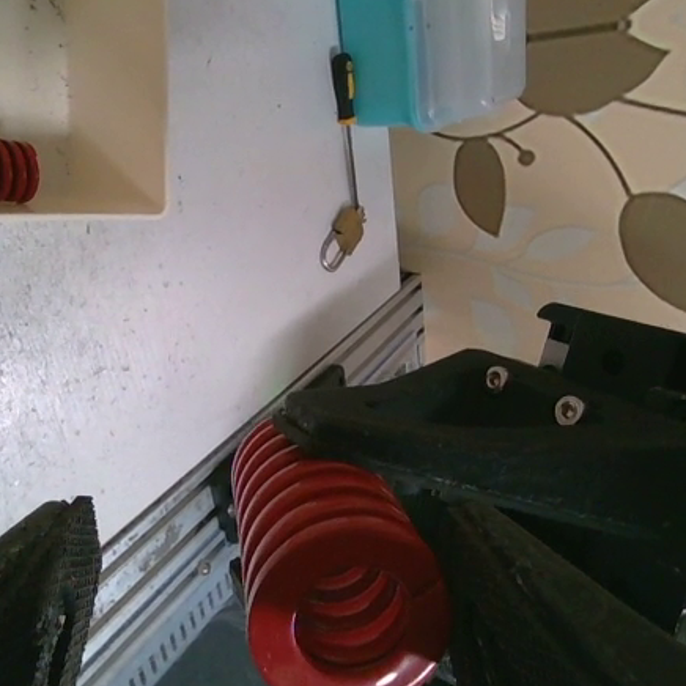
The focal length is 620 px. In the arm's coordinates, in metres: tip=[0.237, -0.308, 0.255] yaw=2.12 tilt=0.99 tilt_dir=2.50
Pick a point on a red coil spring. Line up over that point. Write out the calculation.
Red coil spring: at (343, 581)
Where the gripper would land: (275, 536)
Offset right in the picture ≈ 0.004 m
Offset up in the picture ≈ -0.006 m
Picture right, in the arm's axes = (cos(yaw), sin(yaw)) = (cos(2.12), sin(2.12)) = (-0.522, 0.853)
Picture up, in the arm's axes = (-sin(yaw), cos(yaw)) = (-0.853, -0.522)
Move = offset right * picture right + offset up * picture up = 0.004 * (-0.522, 0.853) + (-0.006) * (-0.853, -0.522) = (0.003, 0.007) m
Goal = tip + move = (0.237, -0.308) + (0.003, 0.007) = (0.240, -0.301) m
Length of the move = sqrt(0.003^2 + 0.007^2) = 0.008 m
Lined up to begin with (within 0.02 m)? 0.008 < 0.02, so yes
